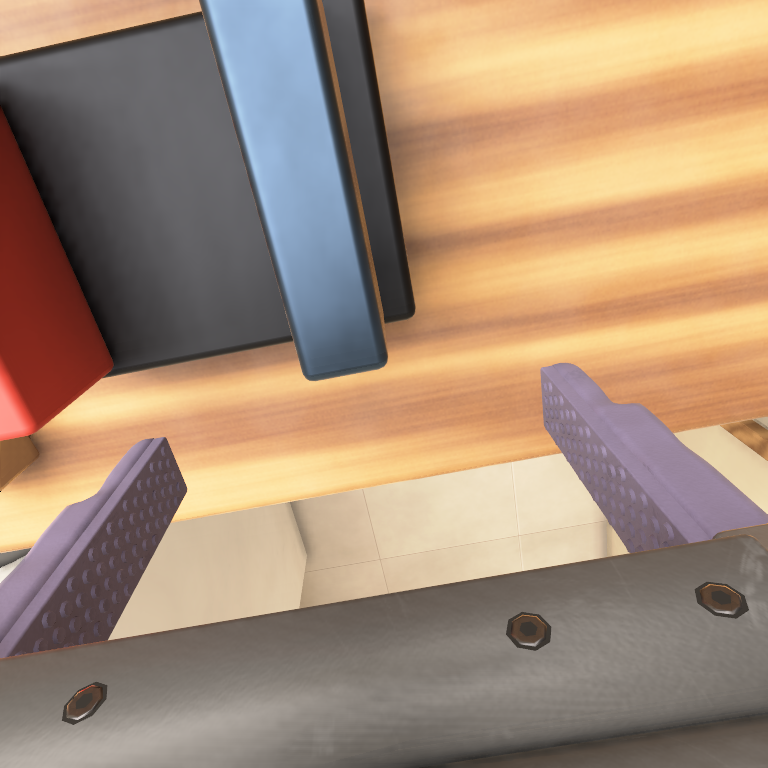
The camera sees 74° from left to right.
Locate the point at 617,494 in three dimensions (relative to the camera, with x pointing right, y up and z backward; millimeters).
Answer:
(47, -22, -102)

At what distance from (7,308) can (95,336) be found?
0.048m

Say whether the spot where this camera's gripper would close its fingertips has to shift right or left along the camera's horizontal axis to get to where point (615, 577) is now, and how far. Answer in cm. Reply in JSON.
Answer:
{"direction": "right", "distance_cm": 3.5}

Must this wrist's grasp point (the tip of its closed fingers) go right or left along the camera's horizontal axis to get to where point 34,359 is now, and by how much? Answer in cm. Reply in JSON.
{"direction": "left", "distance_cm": 11.7}

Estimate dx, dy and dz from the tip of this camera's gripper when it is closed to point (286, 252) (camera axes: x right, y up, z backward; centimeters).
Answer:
(-2.1, 5.4, -0.1)

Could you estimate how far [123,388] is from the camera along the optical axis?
0.907ft

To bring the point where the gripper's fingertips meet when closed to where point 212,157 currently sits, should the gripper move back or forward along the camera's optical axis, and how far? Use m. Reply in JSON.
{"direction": "forward", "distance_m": 0.048}

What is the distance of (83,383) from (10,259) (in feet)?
0.172

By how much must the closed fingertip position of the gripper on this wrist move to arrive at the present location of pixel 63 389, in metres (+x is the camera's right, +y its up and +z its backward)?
(-0.114, 0.012, -0.042)

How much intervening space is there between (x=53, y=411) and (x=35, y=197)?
85 millimetres

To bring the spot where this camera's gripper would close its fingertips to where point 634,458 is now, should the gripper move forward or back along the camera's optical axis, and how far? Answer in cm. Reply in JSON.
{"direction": "back", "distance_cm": 5.2}

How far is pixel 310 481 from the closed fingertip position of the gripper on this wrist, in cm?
16.3

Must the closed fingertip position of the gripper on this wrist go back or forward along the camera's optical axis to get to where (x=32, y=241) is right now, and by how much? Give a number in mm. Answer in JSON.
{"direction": "forward", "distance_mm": 40}

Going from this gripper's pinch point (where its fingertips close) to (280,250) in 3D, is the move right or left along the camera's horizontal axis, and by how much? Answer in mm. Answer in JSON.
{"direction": "left", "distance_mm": 23}

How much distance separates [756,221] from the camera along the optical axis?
252 mm

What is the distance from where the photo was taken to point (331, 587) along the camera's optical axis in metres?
1.491

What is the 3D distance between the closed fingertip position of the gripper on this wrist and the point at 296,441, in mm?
149

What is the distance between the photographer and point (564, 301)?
265 mm

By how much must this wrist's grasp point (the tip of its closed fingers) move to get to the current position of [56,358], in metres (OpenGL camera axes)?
(-0.117, 0.024, -0.041)

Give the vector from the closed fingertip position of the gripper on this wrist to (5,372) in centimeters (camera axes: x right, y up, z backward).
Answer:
(-11.7, 1.8, -1.6)
